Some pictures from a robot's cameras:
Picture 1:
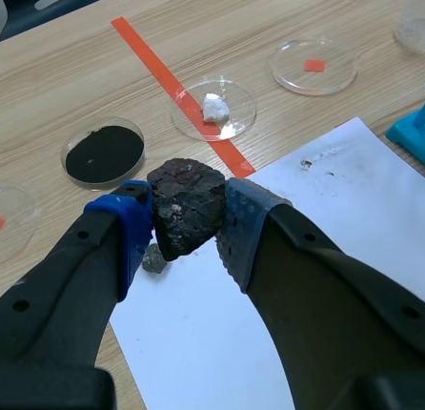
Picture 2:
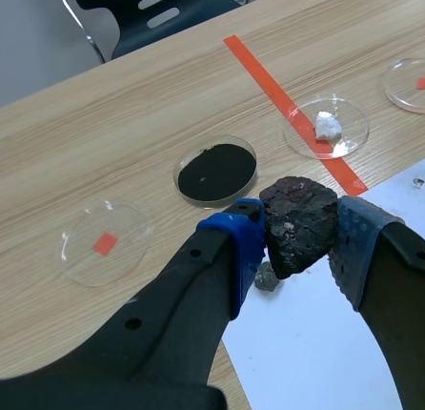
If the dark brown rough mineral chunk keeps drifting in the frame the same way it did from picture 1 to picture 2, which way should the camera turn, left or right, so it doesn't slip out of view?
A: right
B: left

A

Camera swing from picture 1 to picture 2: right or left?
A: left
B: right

A

